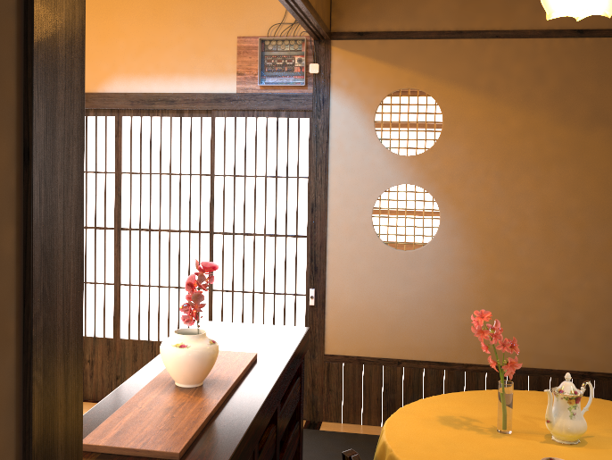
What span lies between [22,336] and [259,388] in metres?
1.53

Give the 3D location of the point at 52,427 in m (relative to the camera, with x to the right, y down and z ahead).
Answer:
(-0.39, 0.30, 1.22)

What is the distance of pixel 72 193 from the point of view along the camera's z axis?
4.10 feet

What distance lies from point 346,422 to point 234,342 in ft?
7.19

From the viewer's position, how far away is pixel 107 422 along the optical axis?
85.8 inches

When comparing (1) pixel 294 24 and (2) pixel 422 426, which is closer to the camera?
(2) pixel 422 426

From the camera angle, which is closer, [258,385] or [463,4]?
[258,385]

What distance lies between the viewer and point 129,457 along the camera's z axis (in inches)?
78.3

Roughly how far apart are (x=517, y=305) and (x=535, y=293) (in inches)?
5.0

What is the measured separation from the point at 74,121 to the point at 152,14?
13.4 feet

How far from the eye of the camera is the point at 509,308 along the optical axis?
16.3 ft

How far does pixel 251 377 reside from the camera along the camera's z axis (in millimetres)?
2718

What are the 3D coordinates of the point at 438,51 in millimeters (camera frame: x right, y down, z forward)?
(814, -1099, 4871)

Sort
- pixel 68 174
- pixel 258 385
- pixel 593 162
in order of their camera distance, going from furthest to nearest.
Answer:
1. pixel 593 162
2. pixel 258 385
3. pixel 68 174

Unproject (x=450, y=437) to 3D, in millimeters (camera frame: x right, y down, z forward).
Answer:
(531, 764, 3011)

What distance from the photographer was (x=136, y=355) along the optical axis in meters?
5.38

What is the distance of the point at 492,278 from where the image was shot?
195 inches

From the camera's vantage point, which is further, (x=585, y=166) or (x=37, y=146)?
(x=585, y=166)

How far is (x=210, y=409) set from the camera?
7.59 feet

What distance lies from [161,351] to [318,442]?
8.32ft

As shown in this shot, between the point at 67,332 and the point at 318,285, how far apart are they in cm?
388

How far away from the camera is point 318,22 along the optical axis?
4.32 meters

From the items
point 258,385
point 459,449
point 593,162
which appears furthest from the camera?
point 593,162
